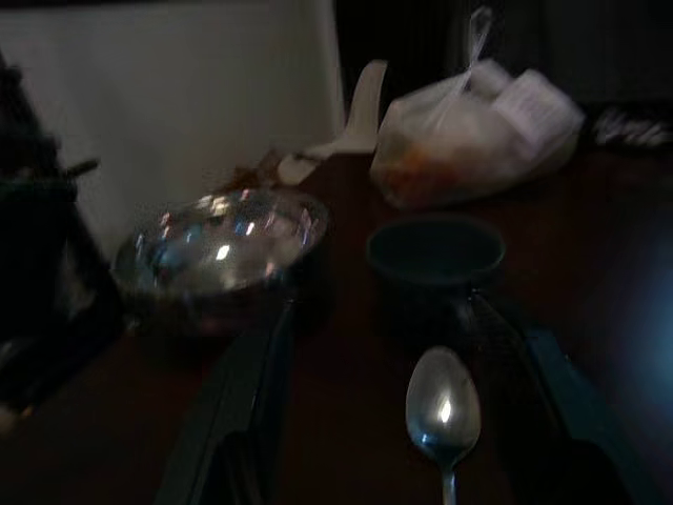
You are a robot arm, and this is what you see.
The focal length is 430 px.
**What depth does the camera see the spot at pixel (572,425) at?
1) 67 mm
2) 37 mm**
1

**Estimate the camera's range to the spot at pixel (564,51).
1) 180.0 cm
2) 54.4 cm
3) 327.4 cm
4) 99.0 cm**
2

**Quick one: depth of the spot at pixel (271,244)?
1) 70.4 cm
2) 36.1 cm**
2

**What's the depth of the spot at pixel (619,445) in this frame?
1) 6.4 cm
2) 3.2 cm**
1

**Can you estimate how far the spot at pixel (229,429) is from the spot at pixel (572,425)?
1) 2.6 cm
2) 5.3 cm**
2

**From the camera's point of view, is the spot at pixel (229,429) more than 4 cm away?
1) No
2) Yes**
2

